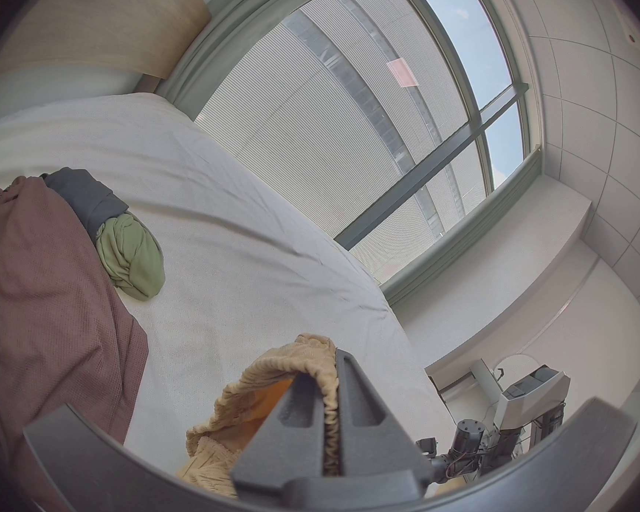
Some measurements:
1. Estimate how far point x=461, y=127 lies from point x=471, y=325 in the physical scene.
Point x=471, y=325 and point x=461, y=127 sit about 1.83 m from each other.
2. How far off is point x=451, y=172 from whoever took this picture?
The estimated depth of point x=451, y=172 from the camera is 1.37 m.
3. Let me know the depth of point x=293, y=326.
The distance from the camera to point x=293, y=326 is 0.43 m.
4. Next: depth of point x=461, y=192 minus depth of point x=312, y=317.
The depth offset of point x=461, y=192 relative to point x=312, y=317 is 1.02 m.
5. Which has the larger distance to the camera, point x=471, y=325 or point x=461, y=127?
Checking point x=471, y=325 against point x=461, y=127, the farther from the camera turns out to be point x=471, y=325.
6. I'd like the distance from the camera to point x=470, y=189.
The range from the camera to point x=470, y=189 is 1.54 m.
